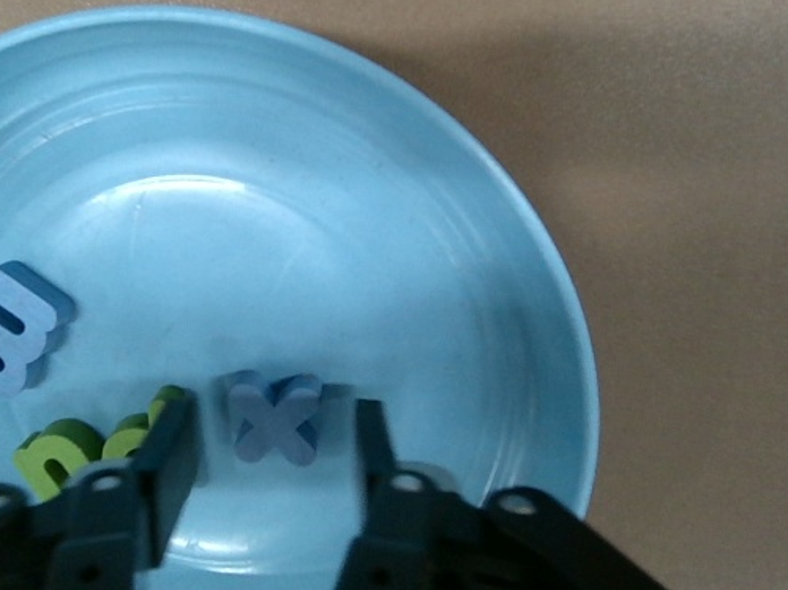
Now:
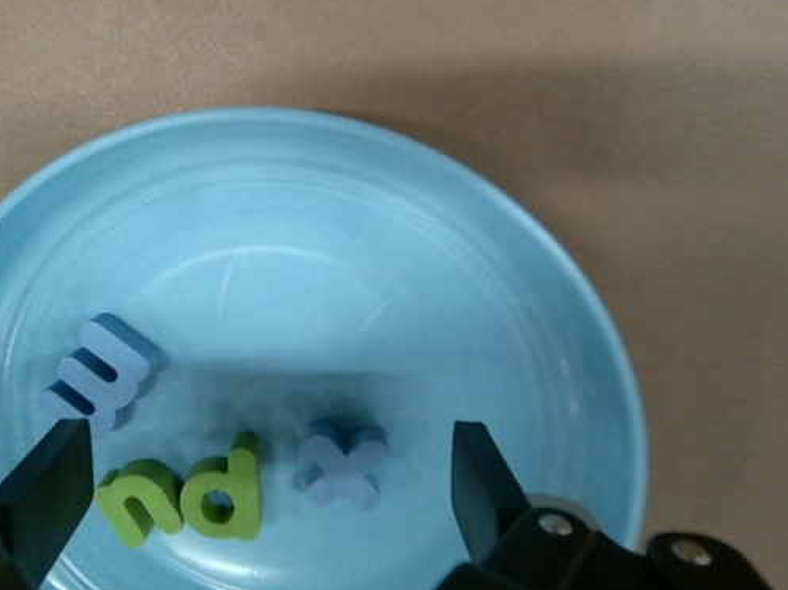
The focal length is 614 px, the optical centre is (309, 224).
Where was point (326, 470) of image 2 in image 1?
[254, 423]
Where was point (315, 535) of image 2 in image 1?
[252, 496]
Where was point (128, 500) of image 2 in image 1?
[48, 463]
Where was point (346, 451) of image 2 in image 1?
[275, 402]
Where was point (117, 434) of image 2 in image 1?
[34, 393]
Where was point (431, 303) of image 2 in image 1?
[360, 234]
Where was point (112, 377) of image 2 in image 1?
[20, 329]
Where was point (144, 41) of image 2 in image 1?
out of view
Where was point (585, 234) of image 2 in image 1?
[528, 150]
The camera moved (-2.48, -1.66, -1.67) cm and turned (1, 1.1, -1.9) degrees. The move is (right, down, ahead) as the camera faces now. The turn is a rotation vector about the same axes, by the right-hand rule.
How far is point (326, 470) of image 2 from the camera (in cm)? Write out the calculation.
Same point in image 1: (254, 423)
Lens distortion: small
Corrected for the turn = (254, 423) rotated by (-1, -1.1, 1.9) degrees = (235, 433)
Parallax in x = 235 − 326 = -91 px
Pixels from centre = 235 − 309 = -74 px
Depth = (focal length × move right − pixels from centre × move ahead) ÷ parallax = (614 × (-2.48) − (-74) × (-1.67)) ÷ (-91) = (-1522.72 − 123.58) ÷ (-91) = -1646.3 ÷ (-91) = 18.1 cm
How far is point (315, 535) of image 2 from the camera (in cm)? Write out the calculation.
Same point in image 1: (252, 496)
Lens distortion: small
Corrected for the turn = (252, 496) rotated by (-1, -1.1, 1.9) degrees = (230, 507)
Parallax in x = 230 − 315 = -85 px
Pixels from centre = 230 − 309 = -79 px
Depth = (focal length × move right − pixels from centre × move ahead) ÷ parallax = (614 × (-2.48) − (-79) × (-1.67)) ÷ (-85) = (-1522.72 − 131.93) ÷ (-85) = -1654.65 ÷ (-85) = 19.5 cm
